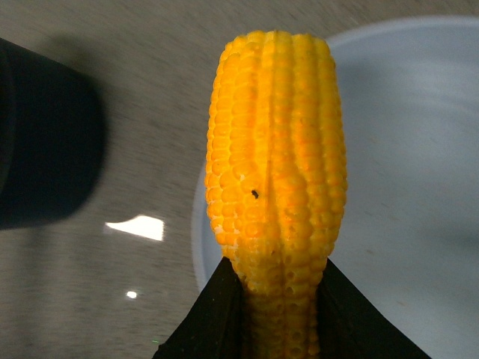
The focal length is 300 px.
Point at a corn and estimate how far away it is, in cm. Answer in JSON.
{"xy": [275, 179], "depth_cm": 7.6}
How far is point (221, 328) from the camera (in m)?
0.06
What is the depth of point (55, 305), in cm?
27.5
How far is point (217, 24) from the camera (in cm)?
21.4
